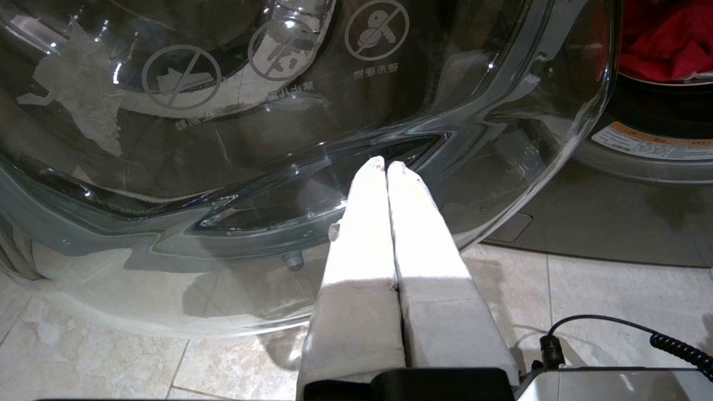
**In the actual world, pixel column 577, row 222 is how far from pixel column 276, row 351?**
about 23.4 inches

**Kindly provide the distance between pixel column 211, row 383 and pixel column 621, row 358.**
about 29.3 inches

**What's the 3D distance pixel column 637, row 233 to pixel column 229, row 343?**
about 30.4 inches

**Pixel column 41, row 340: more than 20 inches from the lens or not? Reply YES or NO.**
YES

